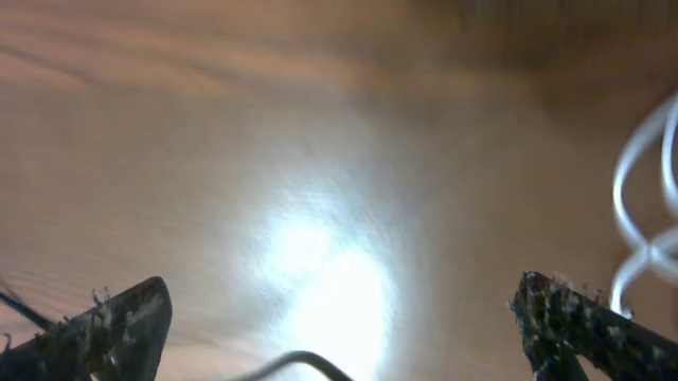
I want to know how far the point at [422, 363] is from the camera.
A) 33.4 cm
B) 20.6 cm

B)

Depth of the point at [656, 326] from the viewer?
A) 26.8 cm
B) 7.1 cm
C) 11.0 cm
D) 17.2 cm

D)

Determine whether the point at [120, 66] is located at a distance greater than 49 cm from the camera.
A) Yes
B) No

B)

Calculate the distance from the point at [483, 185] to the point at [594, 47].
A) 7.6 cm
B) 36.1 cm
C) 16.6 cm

A)

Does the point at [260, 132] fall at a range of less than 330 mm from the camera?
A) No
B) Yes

B)

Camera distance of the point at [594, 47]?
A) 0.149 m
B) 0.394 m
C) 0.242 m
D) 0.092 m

A)

